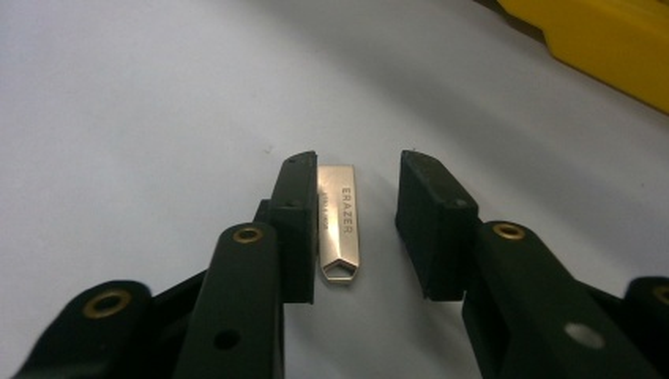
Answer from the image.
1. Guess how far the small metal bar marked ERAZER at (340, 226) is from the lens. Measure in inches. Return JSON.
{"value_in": 4.0}
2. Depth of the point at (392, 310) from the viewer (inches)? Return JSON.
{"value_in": 3.8}
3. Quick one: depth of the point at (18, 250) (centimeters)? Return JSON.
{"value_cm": 10.6}
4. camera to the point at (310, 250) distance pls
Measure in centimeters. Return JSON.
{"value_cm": 7.6}
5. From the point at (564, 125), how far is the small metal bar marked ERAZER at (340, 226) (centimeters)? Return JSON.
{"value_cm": 9.3}
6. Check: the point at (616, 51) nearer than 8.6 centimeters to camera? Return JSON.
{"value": false}
